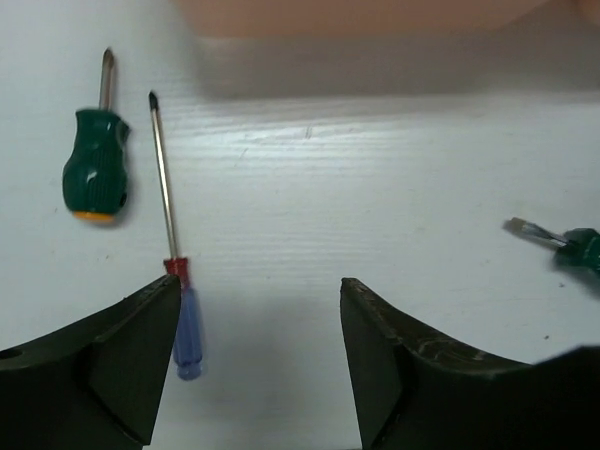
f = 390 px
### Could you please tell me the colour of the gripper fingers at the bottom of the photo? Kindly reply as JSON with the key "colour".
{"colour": "black"}

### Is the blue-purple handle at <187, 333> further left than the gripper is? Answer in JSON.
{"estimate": true}

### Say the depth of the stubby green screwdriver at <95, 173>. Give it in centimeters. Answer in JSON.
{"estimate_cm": 20.7}

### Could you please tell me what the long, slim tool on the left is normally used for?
Turning screws

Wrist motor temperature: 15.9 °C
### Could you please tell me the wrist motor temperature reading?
15.9 °C

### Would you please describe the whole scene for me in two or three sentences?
Three screwdrivers lie on a pale, lightly marked surface: a short green-handled one and a longer, slim one with a red and blue-purple handle on the left, and a green-handled one partly cut off at the right edge. Two black gripper fingers reach in from the bottom of the view. A blurry, peach-coloured shape is partly visible along the top edge.

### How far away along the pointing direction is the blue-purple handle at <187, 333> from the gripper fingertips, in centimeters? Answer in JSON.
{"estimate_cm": 2.4}

